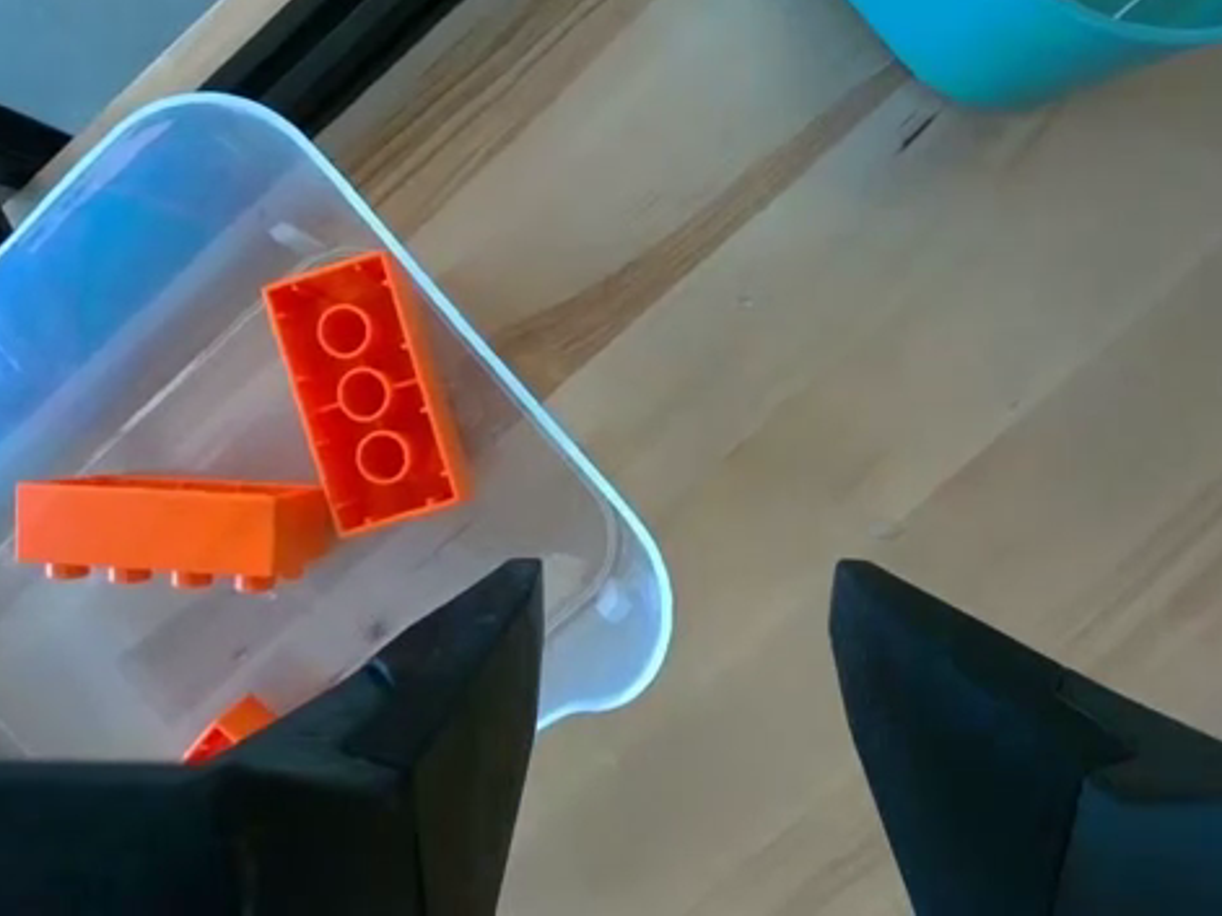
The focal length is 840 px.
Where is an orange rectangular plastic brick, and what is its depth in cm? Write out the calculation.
Pixel: (380, 432)
Edges: (327, 268), (408, 517)
Span in the image = sqrt((408 - 327)**2 + (517 - 268)**2) = 262 px
True span ~ 6.4 cm
Depth = focal length * true span / span in the image = 840 * 6.4 / 262 = 20.5 cm
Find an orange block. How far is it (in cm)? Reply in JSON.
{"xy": [128, 525], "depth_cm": 19.7}
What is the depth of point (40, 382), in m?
0.222
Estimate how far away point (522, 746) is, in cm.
9.2
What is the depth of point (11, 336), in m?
0.199
